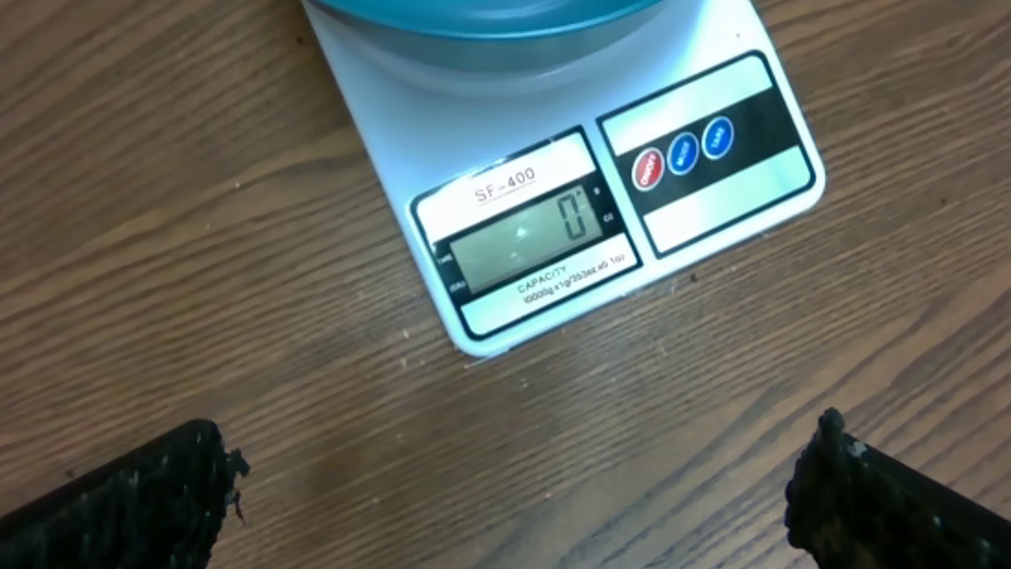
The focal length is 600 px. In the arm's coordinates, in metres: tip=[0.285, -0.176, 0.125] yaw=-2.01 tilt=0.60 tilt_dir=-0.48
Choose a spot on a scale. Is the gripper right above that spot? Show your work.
Scale: at (577, 175)
Where the gripper would land: (512, 383)
Error right in the picture ≈ 0.022 m
Error up in the picture ≈ 0.075 m
Picture right, in the arm's axes = (cos(yaw), sin(yaw)) = (cos(-2.01), sin(-2.01)) = (-0.425, -0.905)
Picture up, in the arm's axes = (-sin(yaw), cos(yaw)) = (0.905, -0.425)
Move = error right · picture right + error up · picture up = 0.022 · (-0.425, -0.905) + 0.075 · (0.905, -0.425) = (0.059, -0.052) m
New position = tip + move = (0.285, -0.176) + (0.059, -0.052) = (0.344, -0.228) m
Length of the move = √(0.059² + (-0.052)²) = 0.079 m
Lined up (within 0.02 m)? 0.079 ≥ 0.02, so no
